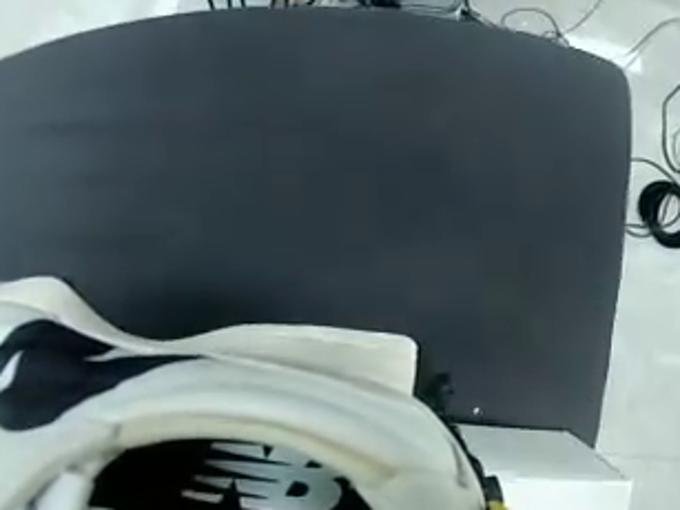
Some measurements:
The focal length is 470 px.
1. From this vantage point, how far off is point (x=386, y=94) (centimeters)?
43.2 centimeters
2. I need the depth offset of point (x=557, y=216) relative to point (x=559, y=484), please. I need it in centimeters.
15.3 centimeters
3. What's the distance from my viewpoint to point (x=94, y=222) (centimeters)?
46.8 centimeters
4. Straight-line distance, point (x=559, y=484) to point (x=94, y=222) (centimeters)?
50.3 centimeters
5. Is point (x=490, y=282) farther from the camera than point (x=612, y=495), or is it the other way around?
point (x=490, y=282)
